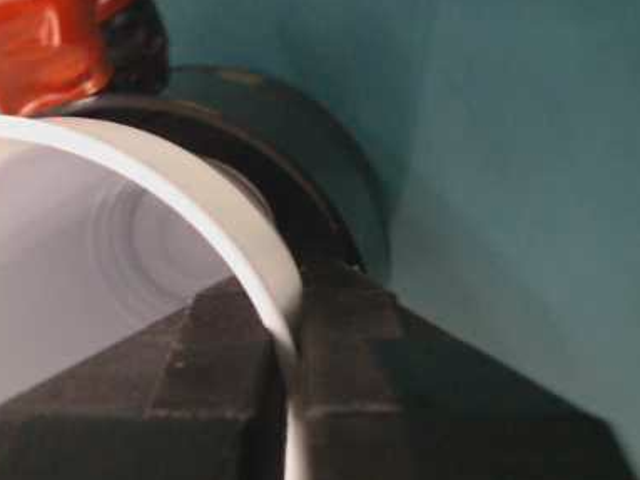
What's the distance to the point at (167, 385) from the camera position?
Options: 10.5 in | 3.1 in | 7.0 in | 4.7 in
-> 3.1 in
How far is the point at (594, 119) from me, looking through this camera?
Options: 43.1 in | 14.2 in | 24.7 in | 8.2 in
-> 8.2 in
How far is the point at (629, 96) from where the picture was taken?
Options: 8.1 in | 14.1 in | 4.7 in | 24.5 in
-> 8.1 in
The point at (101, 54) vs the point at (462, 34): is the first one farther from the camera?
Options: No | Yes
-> No
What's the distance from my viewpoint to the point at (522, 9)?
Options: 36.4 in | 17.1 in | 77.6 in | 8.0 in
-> 8.0 in
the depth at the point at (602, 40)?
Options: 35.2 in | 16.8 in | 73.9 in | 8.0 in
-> 8.0 in
